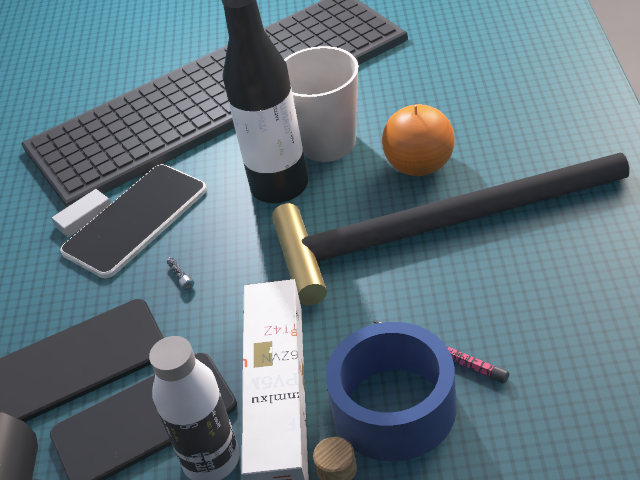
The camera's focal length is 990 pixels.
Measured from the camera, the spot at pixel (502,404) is 776 mm away.
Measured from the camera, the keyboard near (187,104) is 1086 mm away.
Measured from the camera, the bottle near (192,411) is 697 mm away.
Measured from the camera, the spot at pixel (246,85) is 880 mm away.
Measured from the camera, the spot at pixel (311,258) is 885 mm away.
